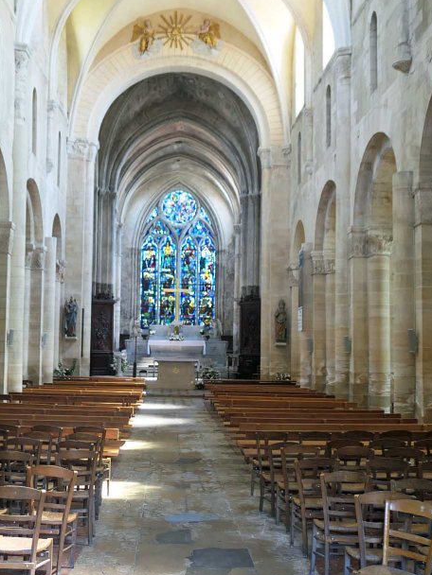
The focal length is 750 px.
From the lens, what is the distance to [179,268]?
176 ft

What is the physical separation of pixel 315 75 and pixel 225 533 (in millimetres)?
16960

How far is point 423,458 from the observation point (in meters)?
8.49

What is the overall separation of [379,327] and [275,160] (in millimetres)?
13458

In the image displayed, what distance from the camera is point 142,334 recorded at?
48750 mm

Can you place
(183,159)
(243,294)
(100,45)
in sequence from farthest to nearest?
1. (183,159)
2. (243,294)
3. (100,45)

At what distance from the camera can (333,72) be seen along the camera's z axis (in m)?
19.0

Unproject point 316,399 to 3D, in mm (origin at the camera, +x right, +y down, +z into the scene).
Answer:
(2258, 2521, 17057)

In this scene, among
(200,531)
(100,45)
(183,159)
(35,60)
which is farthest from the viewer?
(183,159)

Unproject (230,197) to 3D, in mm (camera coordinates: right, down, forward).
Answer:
(888, -5563, 46463)

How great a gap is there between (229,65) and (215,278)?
26209mm

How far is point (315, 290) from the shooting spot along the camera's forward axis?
22005 mm

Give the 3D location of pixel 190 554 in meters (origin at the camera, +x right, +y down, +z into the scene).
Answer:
(-0.23, 2.42, 6.81)

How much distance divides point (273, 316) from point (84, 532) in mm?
20562

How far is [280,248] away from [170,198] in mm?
26865

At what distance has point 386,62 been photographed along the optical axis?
1524 centimetres

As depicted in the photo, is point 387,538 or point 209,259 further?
point 209,259

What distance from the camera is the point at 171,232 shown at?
5401 centimetres

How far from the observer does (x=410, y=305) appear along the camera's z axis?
553 inches

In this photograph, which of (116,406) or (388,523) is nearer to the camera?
(388,523)

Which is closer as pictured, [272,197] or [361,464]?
[361,464]

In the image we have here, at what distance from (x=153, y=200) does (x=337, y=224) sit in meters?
35.9

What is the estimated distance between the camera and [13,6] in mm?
17092
